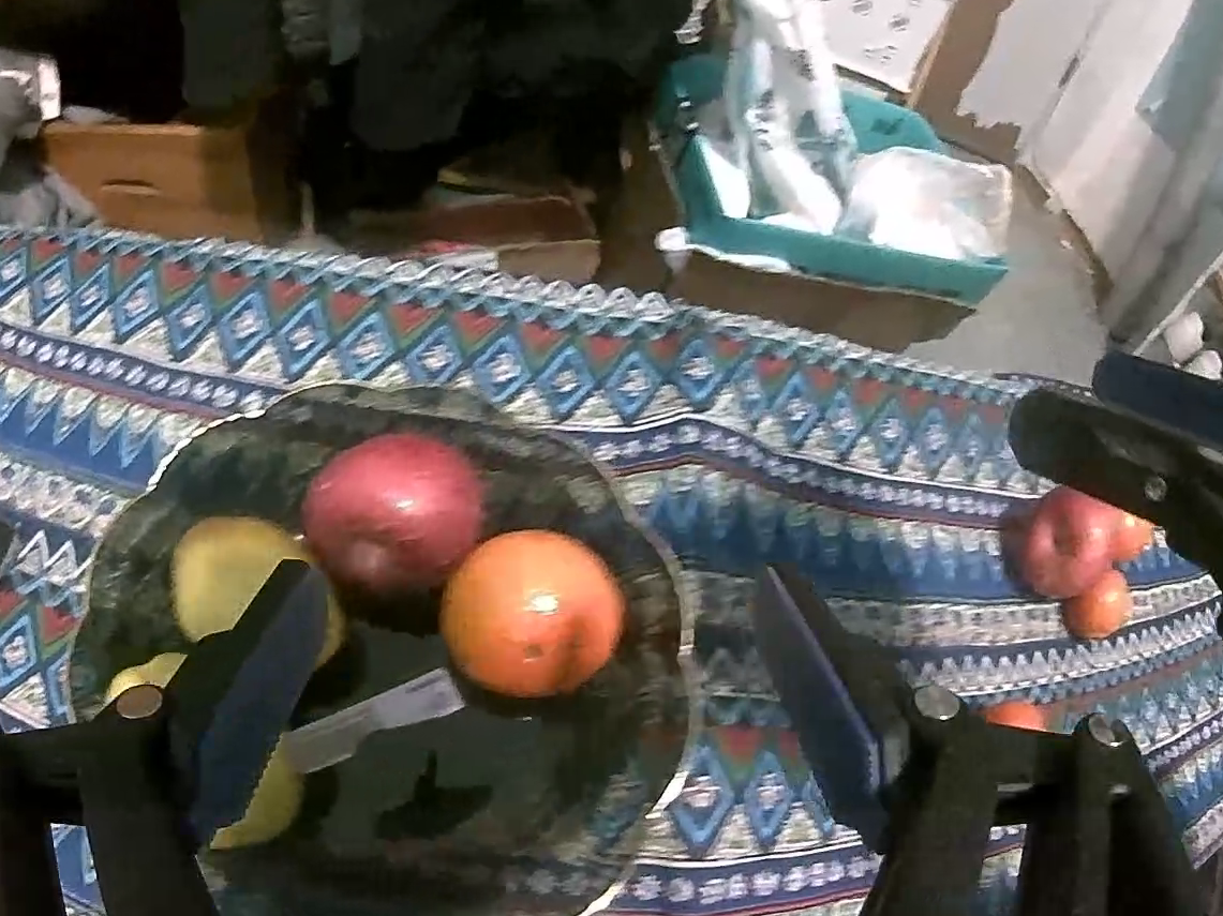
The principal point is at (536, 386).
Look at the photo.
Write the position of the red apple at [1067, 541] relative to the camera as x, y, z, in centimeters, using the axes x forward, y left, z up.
(29.2, -31.9, -9.0)

